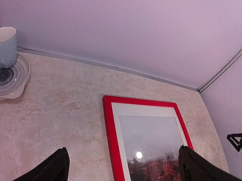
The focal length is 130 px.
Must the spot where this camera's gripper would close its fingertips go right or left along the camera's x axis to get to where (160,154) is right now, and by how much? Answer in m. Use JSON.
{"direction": "right", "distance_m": 0.122}

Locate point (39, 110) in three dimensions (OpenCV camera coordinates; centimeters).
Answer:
(-21.6, 5.4, 30.7)

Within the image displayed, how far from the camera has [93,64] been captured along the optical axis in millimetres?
507

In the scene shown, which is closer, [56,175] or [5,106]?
[56,175]

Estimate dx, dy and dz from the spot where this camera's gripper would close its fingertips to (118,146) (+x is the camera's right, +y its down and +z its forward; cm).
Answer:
(-0.9, 9.9, 24.2)

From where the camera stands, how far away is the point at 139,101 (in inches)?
18.64

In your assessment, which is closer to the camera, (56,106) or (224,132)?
(56,106)

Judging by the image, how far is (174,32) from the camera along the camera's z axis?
46.8 cm

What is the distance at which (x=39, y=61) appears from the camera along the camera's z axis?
1.306 ft

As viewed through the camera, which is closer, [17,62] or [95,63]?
[17,62]

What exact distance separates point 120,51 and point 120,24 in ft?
0.40

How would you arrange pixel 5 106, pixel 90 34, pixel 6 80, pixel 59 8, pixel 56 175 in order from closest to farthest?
pixel 56 175, pixel 5 106, pixel 6 80, pixel 59 8, pixel 90 34

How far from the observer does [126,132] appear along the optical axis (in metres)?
0.38

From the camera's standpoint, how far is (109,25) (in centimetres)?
41.6

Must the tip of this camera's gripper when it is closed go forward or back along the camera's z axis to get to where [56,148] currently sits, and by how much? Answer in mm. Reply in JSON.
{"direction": "forward", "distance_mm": 179}

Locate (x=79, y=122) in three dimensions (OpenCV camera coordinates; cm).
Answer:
(-11.4, 8.5, 34.4)

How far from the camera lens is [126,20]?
1.343 feet

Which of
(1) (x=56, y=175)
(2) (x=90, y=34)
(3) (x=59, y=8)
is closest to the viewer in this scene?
(1) (x=56, y=175)

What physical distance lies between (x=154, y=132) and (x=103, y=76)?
269mm

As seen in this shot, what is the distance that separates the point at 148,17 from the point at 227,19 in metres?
0.40

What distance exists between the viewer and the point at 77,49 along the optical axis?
47.2cm

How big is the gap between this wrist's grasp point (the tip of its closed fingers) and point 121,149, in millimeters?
266

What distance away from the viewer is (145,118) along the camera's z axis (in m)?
0.44

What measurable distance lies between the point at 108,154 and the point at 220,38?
70.5 centimetres

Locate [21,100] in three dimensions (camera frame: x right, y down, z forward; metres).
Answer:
(-0.274, 0.026, 0.295)

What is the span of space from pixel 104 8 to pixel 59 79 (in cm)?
26.7
